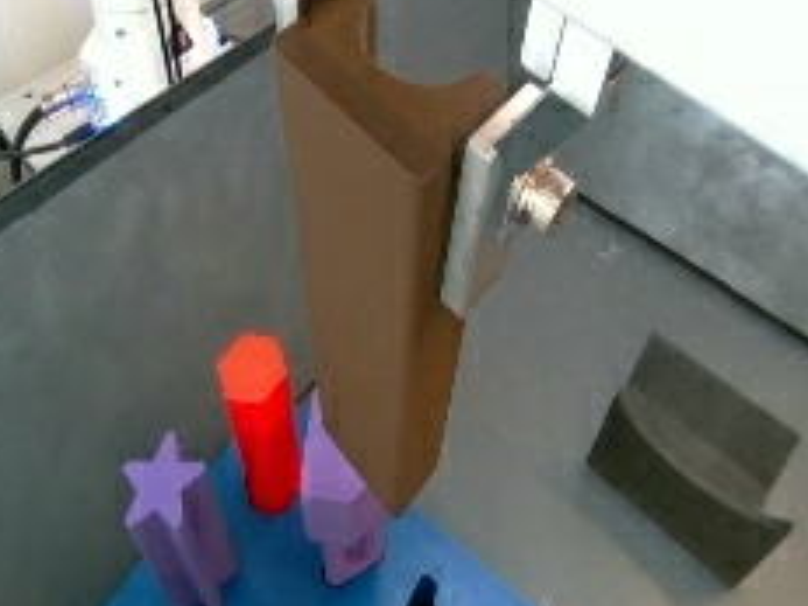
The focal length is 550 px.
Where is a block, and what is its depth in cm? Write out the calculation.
Pixel: (176, 520)
Edges: (141, 546), (222, 514)
Span in pixels = √((222 - 141)² + (546 - 514)²) = 87 px
Actual span ≈ 4.5 cm
Depth = focal length · actual span / span in pixels = 550 · 4.5 / 87 = 28.4 cm
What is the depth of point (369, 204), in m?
0.126
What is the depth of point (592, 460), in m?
0.447
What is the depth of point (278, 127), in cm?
48.1
